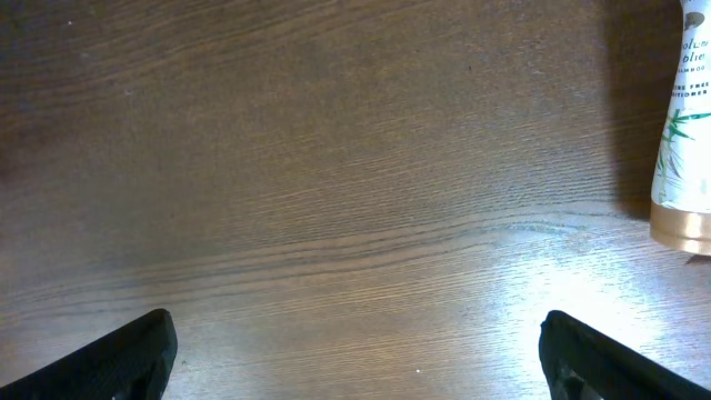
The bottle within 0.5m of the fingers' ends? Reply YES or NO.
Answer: YES.
